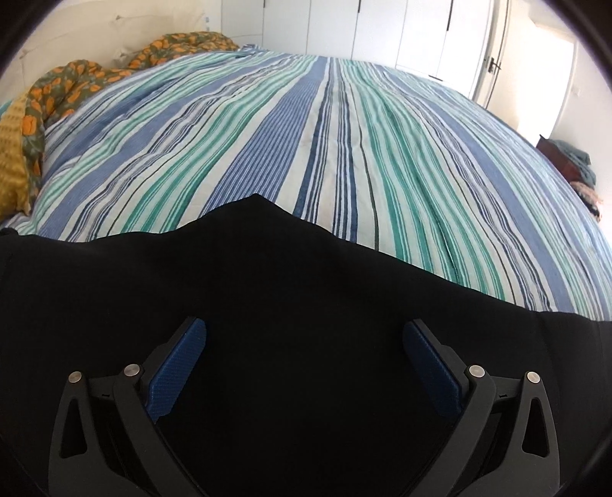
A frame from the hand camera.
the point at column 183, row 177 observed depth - 18 centimetres
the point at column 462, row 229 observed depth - 17 centimetres
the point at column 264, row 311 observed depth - 10 centimetres
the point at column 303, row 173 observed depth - 19 centimetres
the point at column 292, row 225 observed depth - 12 centimetres
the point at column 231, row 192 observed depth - 17 centimetres
